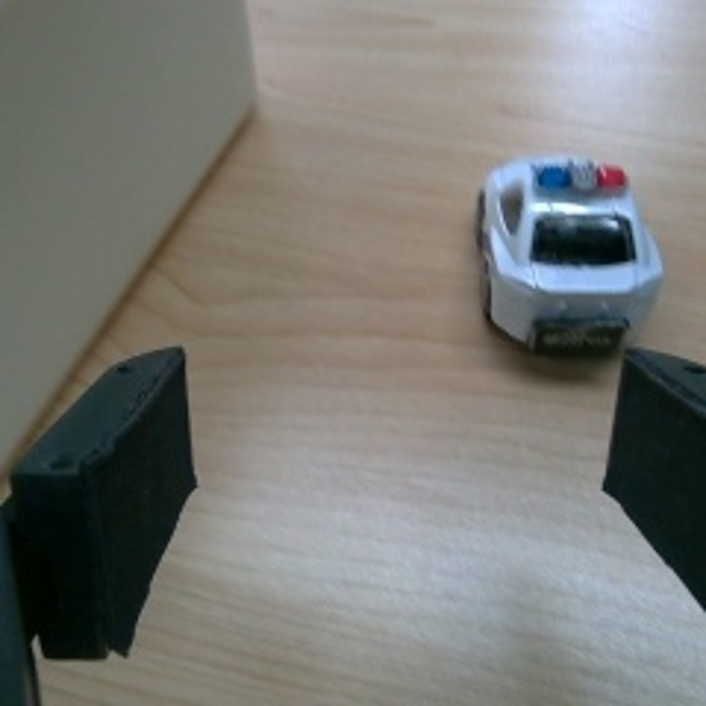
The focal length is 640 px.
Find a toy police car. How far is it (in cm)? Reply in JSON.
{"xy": [569, 251], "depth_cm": 15.0}
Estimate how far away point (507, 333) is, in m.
0.160
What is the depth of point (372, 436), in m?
0.159
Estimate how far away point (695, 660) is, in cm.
12.5
